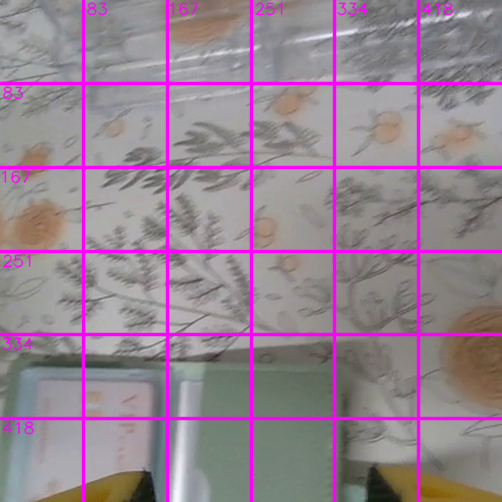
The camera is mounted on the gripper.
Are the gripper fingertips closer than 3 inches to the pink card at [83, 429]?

no

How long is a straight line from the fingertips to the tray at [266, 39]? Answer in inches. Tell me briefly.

About 8.7 inches straight-line.

